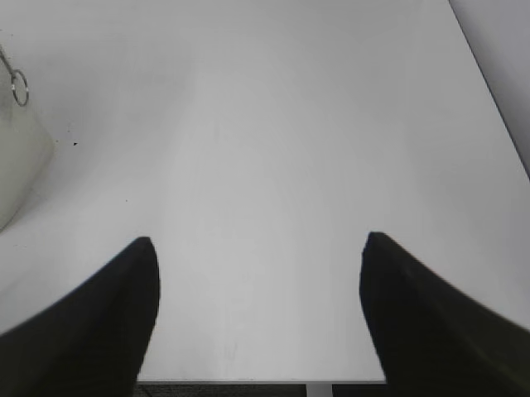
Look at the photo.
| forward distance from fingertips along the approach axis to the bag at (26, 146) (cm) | 24 |
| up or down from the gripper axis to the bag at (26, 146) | down |
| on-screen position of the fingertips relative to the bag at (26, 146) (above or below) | below |
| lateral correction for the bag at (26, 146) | left |
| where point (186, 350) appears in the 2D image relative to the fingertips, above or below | below |
